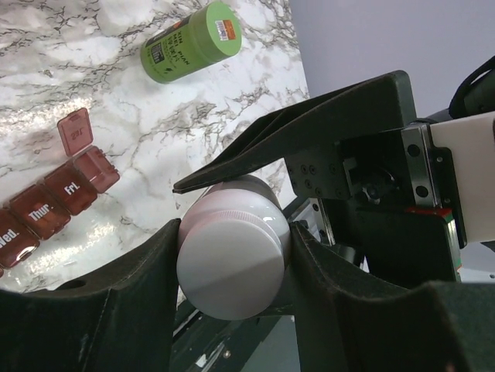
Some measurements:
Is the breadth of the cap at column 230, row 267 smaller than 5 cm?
yep
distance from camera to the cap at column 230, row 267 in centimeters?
10.6 cm
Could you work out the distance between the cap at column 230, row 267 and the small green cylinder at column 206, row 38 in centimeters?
23.7 cm
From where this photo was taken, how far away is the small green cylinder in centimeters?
27.4 cm
